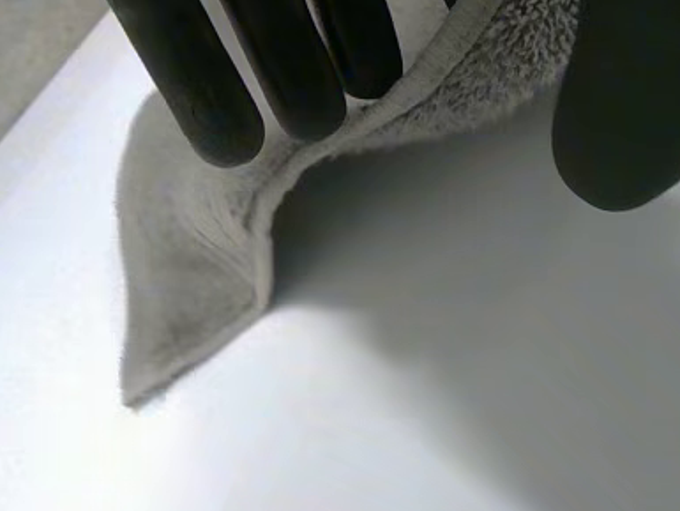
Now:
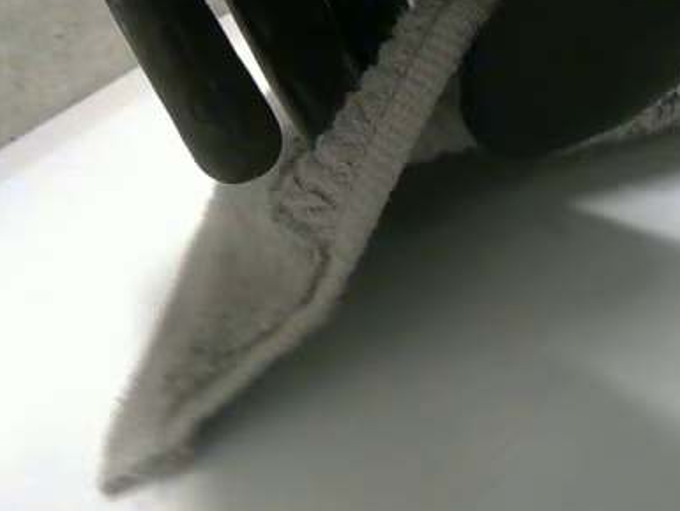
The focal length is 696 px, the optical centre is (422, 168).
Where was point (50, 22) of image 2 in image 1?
out of view
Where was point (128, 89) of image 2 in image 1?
[61, 95]
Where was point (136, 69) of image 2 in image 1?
[61, 71]
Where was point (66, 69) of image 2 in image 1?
out of view
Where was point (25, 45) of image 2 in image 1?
out of view
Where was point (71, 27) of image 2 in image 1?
out of view
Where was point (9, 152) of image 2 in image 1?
out of view
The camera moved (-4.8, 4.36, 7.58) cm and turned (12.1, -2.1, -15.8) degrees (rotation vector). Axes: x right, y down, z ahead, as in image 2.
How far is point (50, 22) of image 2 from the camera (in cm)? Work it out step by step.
Same point in image 1: out of view, so can't triangulate
Estimated depth: about 53.3 cm
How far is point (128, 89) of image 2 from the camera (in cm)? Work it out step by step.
Same point in image 1: (61, 95)
Lens distortion: small
With the camera's turn undone = (61, 95) rotated by (-12.1, 2.1, 15.8) degrees = (110, 151)
Parallax in y = 151 - 89 = 62 px
Pixels from centre = 151 - 168 = -17 px
Depth = (focal length * move down - pixels from centre * move ahead) / parallax = (696 * 4.36 - (-17) * 7.58) / 62 = (3034.56 - (-128.86)) / 62 = 3163.42 / 62 = 51.0 cm
